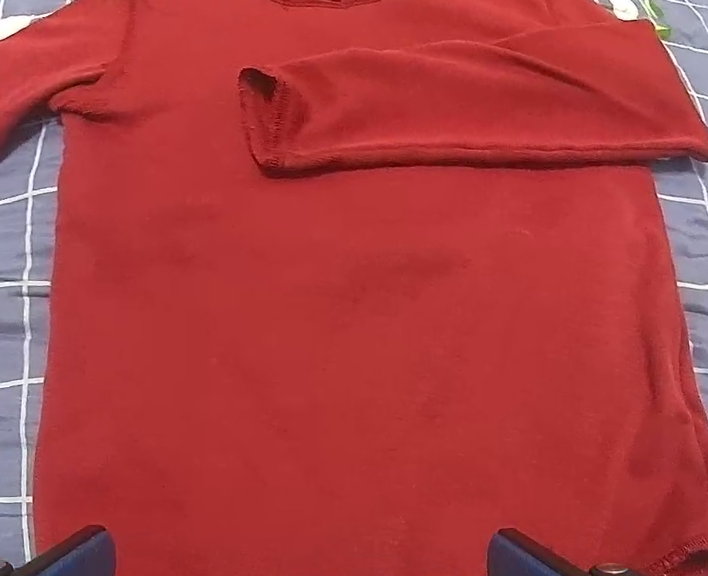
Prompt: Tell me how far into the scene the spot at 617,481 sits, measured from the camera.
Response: Roughly 27.8 cm from the viewpoint.

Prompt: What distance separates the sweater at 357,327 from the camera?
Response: Close to 30.3 cm.

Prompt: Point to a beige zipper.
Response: I don't see a beige zipper.

